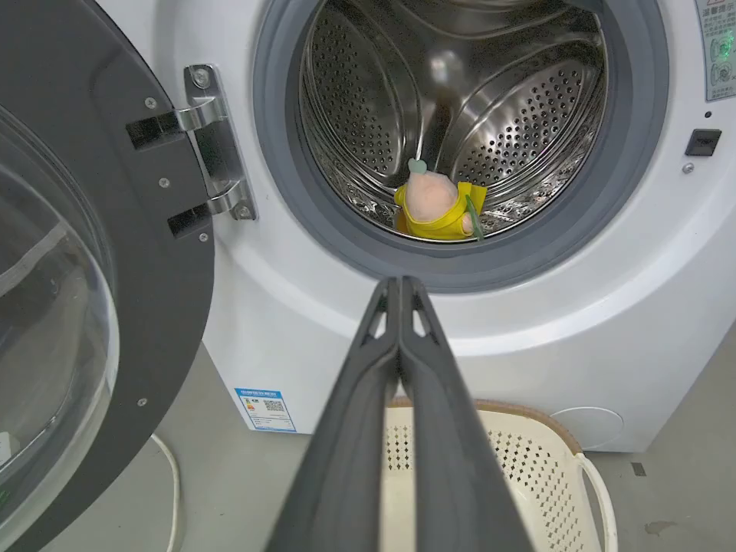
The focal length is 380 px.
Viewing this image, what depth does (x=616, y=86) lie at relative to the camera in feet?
0.908

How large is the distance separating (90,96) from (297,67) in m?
0.146

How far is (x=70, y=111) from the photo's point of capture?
244 millimetres

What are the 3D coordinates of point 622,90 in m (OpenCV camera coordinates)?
(0.203, -0.149, 0.271)

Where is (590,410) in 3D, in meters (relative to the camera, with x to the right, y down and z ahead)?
(0.290, 0.178, 0.460)

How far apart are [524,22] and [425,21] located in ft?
0.496

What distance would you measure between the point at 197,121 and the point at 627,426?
613 mm

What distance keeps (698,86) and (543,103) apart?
0.335m

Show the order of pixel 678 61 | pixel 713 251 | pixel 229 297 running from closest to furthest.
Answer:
pixel 678 61
pixel 713 251
pixel 229 297

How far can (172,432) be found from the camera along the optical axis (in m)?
0.682

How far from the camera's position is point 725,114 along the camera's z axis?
25.1 cm

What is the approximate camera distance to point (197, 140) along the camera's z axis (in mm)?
346

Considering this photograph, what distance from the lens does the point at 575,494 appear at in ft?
1.317

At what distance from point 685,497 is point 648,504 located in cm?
5.6

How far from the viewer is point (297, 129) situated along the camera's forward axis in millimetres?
359

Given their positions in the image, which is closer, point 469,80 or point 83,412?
point 83,412

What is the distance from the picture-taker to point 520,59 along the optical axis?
0.547 meters

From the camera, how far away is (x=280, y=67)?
30.0 cm

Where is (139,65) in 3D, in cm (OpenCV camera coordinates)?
(-15.7, -14.5, 26.4)

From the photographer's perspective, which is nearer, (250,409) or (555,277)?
(555,277)

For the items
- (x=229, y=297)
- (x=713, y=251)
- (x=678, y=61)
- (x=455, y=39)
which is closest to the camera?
(x=678, y=61)

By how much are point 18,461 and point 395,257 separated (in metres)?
0.352

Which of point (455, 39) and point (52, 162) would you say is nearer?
point (52, 162)
